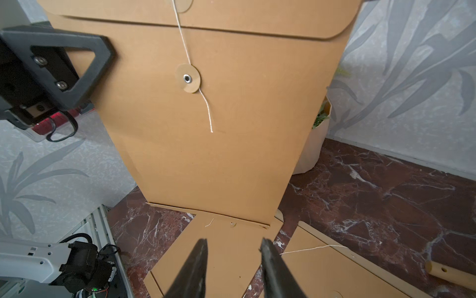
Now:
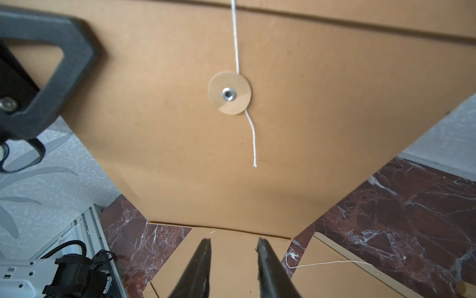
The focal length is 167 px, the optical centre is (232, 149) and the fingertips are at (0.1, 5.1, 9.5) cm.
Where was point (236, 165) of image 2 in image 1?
[204, 137]
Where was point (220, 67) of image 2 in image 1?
[180, 61]
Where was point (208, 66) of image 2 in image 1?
[173, 61]
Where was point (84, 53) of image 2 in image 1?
[105, 55]
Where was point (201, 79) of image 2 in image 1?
[171, 69]
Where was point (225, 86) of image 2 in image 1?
[184, 73]
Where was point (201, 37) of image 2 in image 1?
[167, 43]
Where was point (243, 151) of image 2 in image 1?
[205, 124]
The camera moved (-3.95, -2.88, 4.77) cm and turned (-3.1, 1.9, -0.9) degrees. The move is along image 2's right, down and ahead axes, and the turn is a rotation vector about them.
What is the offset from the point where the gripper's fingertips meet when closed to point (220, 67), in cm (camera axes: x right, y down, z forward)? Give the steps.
Same point in image 1: (180, 61)
Lens distortion: small
Corrected for the turn = (180, 61) rotated by (3.1, -1.9, 0.9) degrees = (174, 47)
Shift in x = 174 − 220 = -46 px
Pixels from centre = 174 − 232 = -58 px
Depth = (focal length × move right − pixels from centre × move ahead) / shift = (167 × (-3.95) − (-58) × 4.77) / (-46) = (-659.65 − (-276.66)) / (-46) = -382.99 / (-46) = 8.3 cm
Right of the camera ≈ -0.6 cm
Down from the camera ≈ -3.8 cm
From the fingertips = (right, down, depth) − fingertips = (-0.6, -3.8, 8.3) − (0.1, 5.1, 9.5) = (-0.7, -8.9, -1.2) cm
Between the fingers? no
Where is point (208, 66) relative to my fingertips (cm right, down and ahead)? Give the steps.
Same point in image 1: (173, 61)
Lens distortion: small
Corrected for the turn = (173, 61) rotated by (3.1, -1.9, 0.9) degrees = (166, 47)
Shift in x = 166 − 208 = -42 px
Pixels from centre = 166 − 232 = -66 px
Depth = (focal length × move right − pixels from centre × move ahead) / shift = (167 × (-3.95) − (-66) × 4.77) / (-42) = (-659.65 − (-314.82)) / (-42) = -344.83 / (-42) = 8.2 cm
Right of the camera ≈ -1.2 cm
Down from the camera ≈ -3.8 cm
From the fingertips = (right, down, depth) − fingertips = (-1.2, -3.8, 8.2) − (0.1, 5.1, 9.5) = (-1.3, -8.9, -1.3) cm
Between the fingers? no
